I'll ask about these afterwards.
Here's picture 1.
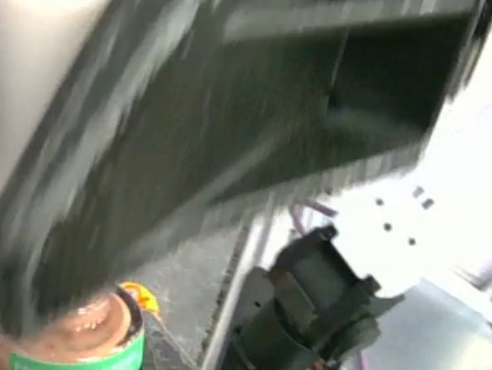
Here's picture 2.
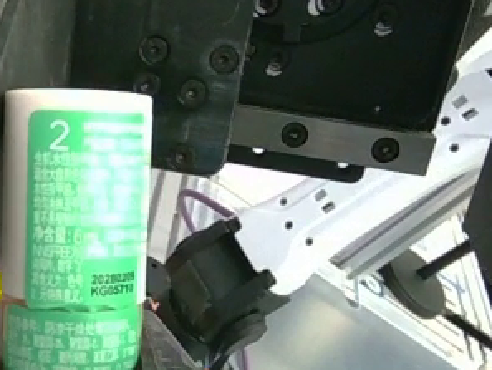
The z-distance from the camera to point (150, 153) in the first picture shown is seven centimetres.
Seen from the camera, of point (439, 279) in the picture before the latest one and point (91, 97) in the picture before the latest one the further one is point (439, 279) in the picture before the latest one.
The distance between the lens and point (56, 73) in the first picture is seven centimetres.
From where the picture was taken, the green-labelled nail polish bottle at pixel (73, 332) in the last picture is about ten centimetres away.
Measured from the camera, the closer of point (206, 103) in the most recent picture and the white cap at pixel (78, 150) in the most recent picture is the white cap at pixel (78, 150) in the most recent picture.
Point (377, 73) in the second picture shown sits seventeen centimetres from the camera.
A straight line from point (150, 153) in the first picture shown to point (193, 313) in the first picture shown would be fifty-seven centimetres long.
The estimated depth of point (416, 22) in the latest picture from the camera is seventeen centimetres.
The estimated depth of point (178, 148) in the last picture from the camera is sixteen centimetres.
